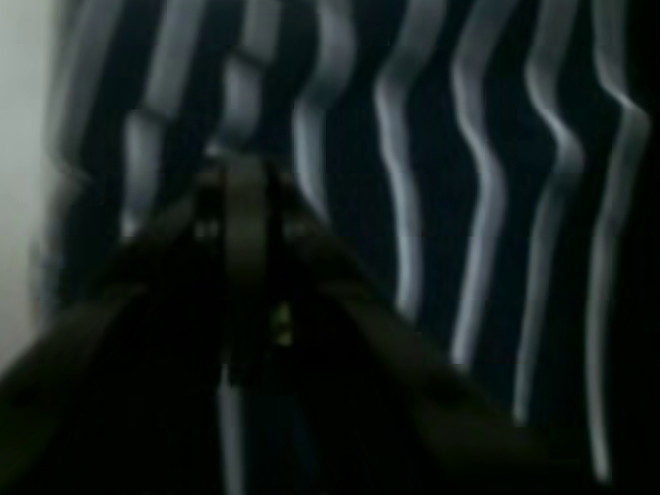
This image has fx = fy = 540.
Check whether the distance from the camera to the spot at (3, 27) exceeds 80 millimetres. Return a boolean.
Answer: true
Check whether the distance from the camera to the spot at (75, 347) exceeds 50 millimetres. Return a boolean.
Answer: true
Check whether the distance from the camera to the spot at (7, 255) exceeds 200 millimetres. Return a boolean.
Answer: false
Check whether the distance from the camera to the spot at (146, 61) exceeds 300 millimetres. Return a boolean.
Answer: false
Check whether the distance from the camera to the spot at (166, 171) exceeds 300 millimetres. Return a boolean.
Answer: false
Check whether the distance from the camera to the spot at (434, 50) exceeds 270 millimetres. Return a boolean.
Answer: false
